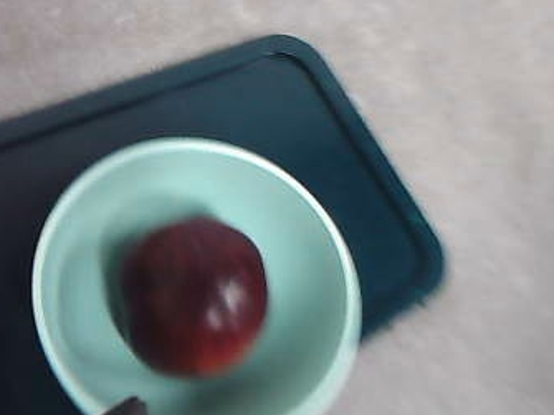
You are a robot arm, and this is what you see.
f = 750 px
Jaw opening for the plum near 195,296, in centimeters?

about 5.5 centimeters

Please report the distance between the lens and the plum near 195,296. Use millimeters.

about 284 millimeters

